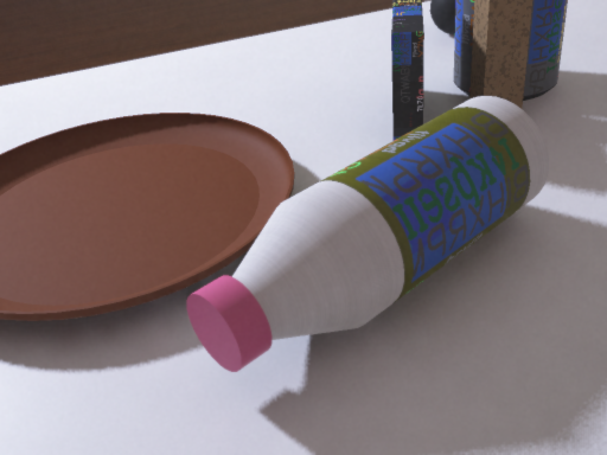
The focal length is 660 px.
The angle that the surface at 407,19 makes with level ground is 0°.
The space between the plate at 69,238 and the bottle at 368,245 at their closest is 2.0 centimeters.
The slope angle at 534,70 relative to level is 90°.
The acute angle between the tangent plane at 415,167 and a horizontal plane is 21°.
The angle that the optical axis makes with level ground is 33°.
